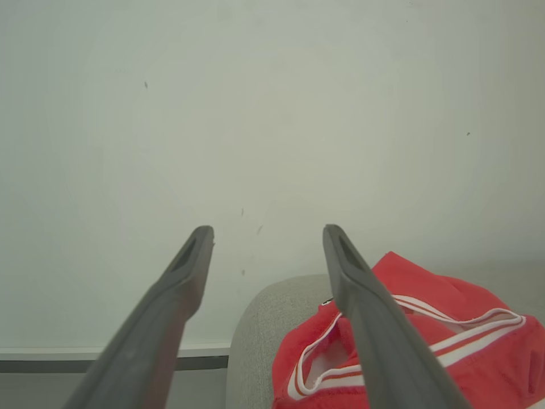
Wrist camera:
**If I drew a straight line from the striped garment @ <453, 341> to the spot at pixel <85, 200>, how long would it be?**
The striped garment @ <453, 341> and the spot at pixel <85, 200> are 53.0 cm apart.

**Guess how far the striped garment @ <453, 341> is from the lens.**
Looking through the camera, the striped garment @ <453, 341> is about 16.9 cm away.

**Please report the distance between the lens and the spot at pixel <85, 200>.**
The spot at pixel <85, 200> appears at a camera distance of 45.8 cm.

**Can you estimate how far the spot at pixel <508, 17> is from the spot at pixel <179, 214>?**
The vector from the spot at pixel <179, 214> to the spot at pixel <508, 17> has a length of 62.9 cm.

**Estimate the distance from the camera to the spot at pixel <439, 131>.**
In this image, the depth of the spot at pixel <439, 131> is roughly 48.2 cm.

